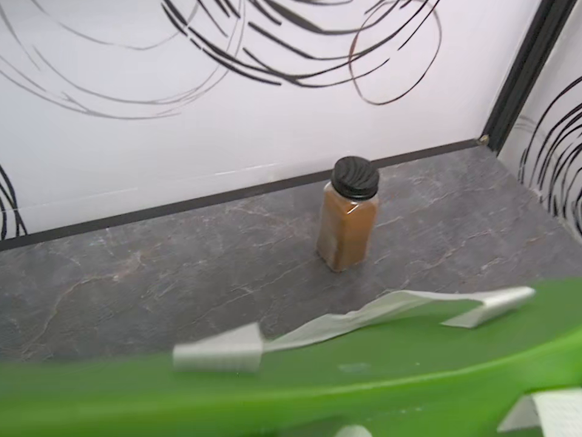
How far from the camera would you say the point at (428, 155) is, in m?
Around 0.578 m.

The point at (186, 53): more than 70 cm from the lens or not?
No

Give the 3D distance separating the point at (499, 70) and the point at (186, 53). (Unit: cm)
Just about 41.4 cm.

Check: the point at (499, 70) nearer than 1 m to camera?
Yes

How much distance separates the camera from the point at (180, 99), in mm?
Depth: 436 mm.

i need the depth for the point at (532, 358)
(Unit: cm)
It's about 11.7 cm away.

